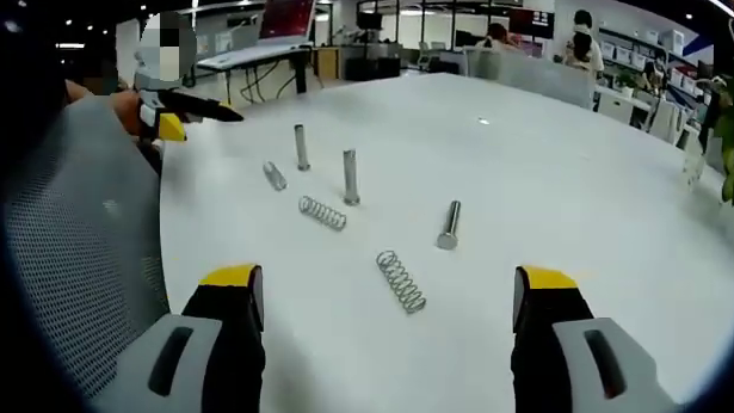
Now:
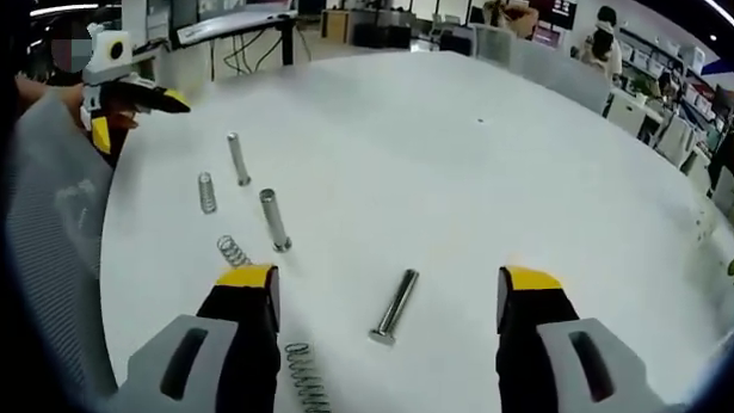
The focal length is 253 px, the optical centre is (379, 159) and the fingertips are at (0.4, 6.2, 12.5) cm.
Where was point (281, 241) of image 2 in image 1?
[351, 197]
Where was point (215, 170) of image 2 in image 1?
[275, 161]
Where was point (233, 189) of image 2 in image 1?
[296, 173]
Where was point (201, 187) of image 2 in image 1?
[267, 173]
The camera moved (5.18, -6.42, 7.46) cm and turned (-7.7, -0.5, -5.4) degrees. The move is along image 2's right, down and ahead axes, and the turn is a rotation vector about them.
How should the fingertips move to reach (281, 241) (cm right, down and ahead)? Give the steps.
Same point in image 1: (351, 197)
Lens distortion: too large to triangulate
Depth ≈ 18.0 cm
Right of the camera ≈ -7.7 cm
Down from the camera ≈ 6.4 cm
From the fingertips = (right, down, depth) - fingertips = (-7.7, 6.4, 18.0) - (0.4, 6.2, 12.5) = (-8.1, 0.2, 5.5) cm
Between the fingers? no
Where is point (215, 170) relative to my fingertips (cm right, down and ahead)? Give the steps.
Same point in image 1: (275, 161)
Lens distortion: too large to triangulate
Depth ≈ 25.5 cm
Right of the camera ≈ -19.6 cm
Down from the camera ≈ 1.2 cm
From the fingertips = (right, down, depth) - fingertips = (-19.6, 1.2, 25.5) - (0.4, 6.2, 12.5) = (-20.0, -5.0, 13.0) cm
Between the fingers? no
